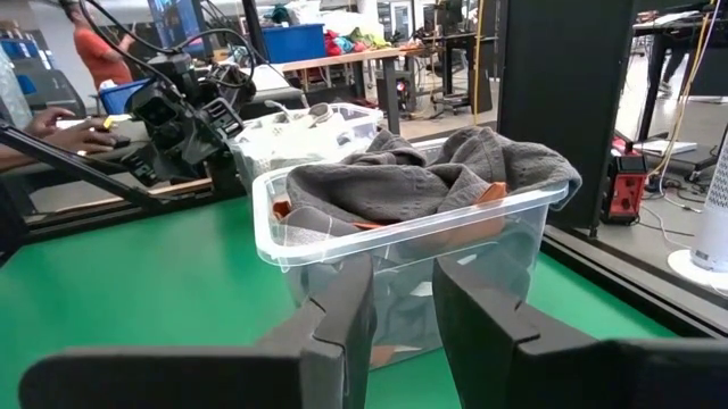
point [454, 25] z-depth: 175.8 inches
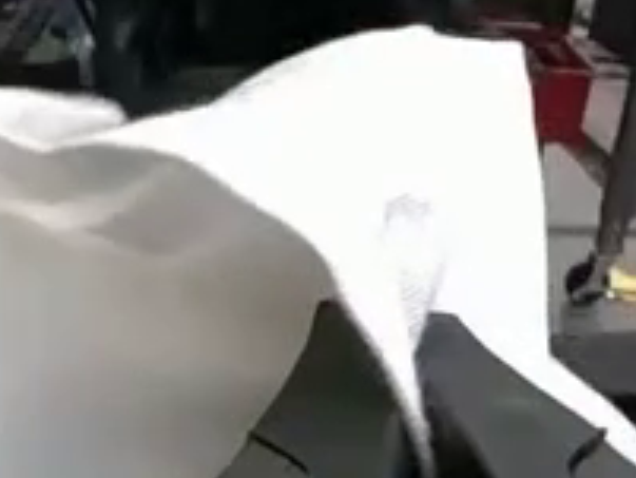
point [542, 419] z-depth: 3.1 inches
